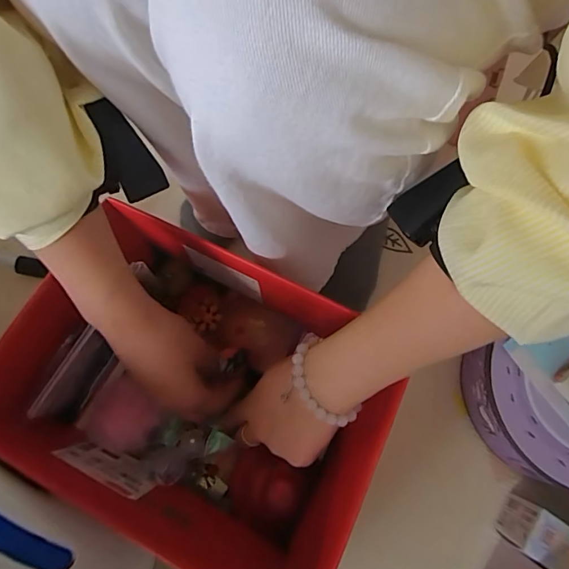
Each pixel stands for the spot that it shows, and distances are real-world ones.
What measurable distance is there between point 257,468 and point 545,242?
11.37 inches

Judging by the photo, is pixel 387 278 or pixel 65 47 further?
pixel 387 278

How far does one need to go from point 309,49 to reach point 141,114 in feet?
0.55

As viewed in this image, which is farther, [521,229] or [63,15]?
[63,15]

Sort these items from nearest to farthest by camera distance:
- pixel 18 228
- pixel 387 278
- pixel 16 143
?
pixel 16 143, pixel 18 228, pixel 387 278

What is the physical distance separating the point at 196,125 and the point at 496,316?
0.16 meters

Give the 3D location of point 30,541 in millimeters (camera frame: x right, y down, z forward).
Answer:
(-165, 167, 317)

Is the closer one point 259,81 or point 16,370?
point 259,81

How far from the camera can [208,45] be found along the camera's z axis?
0.15m

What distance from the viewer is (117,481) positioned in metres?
0.36

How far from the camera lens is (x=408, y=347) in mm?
244

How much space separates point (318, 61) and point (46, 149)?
15.7cm

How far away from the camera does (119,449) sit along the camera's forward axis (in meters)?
0.40

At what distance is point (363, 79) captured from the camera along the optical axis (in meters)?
0.16

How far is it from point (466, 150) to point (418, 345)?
0.11m

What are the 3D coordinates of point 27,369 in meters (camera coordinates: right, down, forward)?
(-0.191, 0.062, 0.352)

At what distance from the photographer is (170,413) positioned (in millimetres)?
418

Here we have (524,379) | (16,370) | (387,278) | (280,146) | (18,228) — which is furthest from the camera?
(387,278)

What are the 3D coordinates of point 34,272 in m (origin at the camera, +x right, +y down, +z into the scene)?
(-0.313, -0.018, 0.581)

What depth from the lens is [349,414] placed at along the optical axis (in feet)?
0.98

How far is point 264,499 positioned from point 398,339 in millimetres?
193

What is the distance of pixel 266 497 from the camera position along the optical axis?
1.176 feet

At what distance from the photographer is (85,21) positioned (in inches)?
7.70
